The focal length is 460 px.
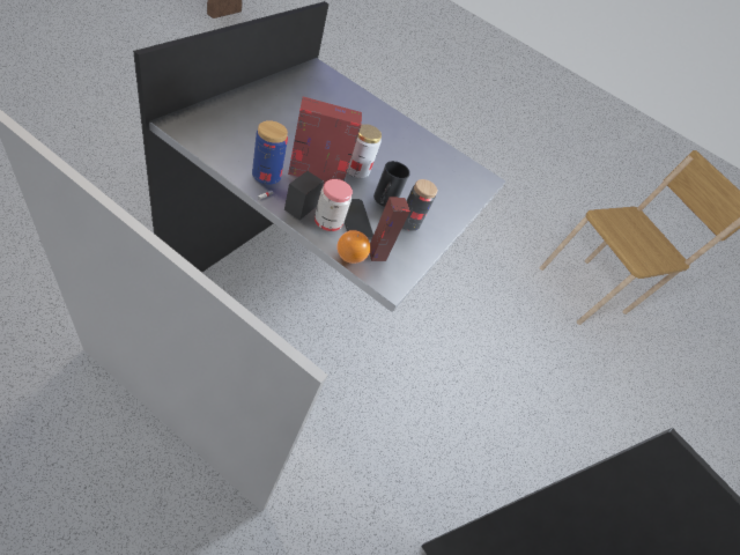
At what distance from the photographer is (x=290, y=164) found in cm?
127.5

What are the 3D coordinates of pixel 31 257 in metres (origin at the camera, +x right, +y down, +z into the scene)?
(-1.365, -0.082, 1.857)

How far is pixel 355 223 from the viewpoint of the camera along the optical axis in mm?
1245

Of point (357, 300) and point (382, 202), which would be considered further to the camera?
point (357, 300)

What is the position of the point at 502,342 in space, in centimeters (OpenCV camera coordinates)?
(65.5, 32.3, 227.7)

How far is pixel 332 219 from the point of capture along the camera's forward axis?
1170 millimetres

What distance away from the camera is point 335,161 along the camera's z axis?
126.4cm

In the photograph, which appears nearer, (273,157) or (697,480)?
(697,480)

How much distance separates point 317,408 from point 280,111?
3.611 feet

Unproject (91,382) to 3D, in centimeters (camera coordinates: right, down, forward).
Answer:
(-98.7, 37.1, 163.3)

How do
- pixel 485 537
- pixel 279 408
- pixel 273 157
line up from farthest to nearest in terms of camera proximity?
pixel 485 537, pixel 273 157, pixel 279 408

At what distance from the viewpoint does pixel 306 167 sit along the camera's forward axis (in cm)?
128.1

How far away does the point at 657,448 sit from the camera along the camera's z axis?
78.1 centimetres

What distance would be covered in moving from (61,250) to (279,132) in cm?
63.6

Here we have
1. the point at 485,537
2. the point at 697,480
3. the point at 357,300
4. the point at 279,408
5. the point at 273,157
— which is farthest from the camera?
the point at 357,300

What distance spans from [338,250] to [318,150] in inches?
11.78

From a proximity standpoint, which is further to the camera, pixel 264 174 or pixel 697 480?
pixel 264 174

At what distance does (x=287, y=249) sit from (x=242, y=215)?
0.312m

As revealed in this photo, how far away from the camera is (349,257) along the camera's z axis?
1118 mm

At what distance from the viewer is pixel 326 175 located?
1.302 m

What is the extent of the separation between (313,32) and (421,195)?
862mm

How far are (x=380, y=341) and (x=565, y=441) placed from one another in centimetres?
92.5

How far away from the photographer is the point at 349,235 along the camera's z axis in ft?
3.676
